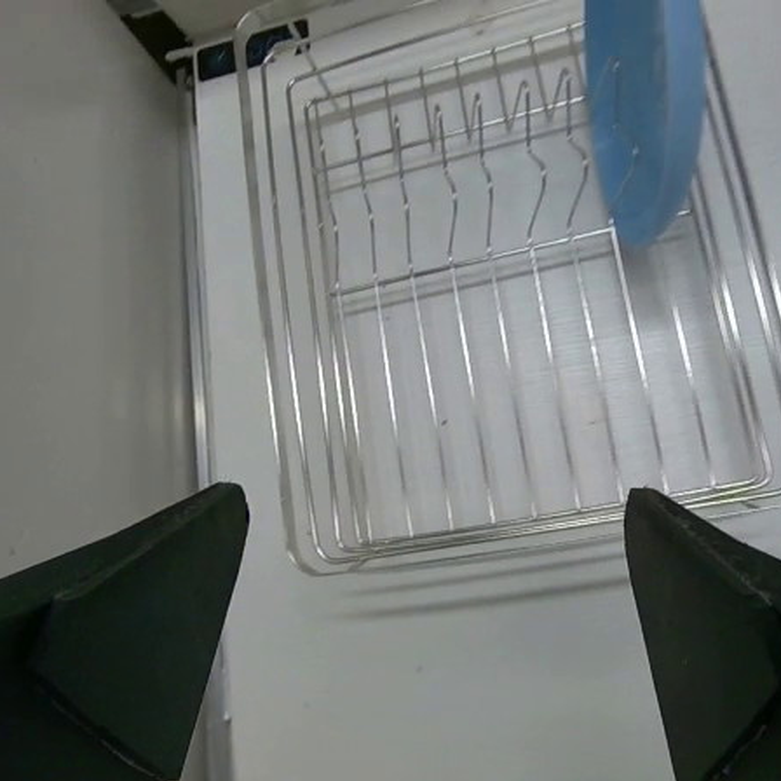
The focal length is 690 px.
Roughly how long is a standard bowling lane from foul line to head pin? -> About 18 m (60 ft)
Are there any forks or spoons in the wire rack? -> No, there's no cutlery in the rack.
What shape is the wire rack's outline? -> Rectangular with rounded corners
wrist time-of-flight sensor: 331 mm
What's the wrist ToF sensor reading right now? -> 331 mm
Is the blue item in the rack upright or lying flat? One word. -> Upright
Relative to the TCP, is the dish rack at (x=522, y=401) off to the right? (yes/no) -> yes
